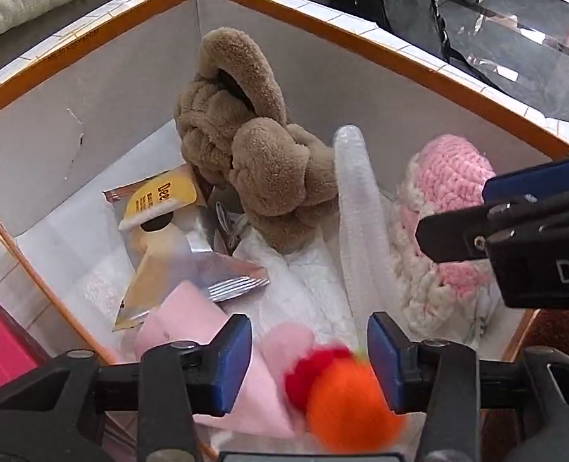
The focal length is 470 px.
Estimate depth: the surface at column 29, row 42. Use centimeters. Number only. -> 49.3
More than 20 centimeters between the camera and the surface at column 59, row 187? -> Yes.
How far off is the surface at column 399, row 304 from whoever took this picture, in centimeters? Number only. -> 23.7
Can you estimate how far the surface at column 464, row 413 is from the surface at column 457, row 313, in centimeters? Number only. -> 16.8
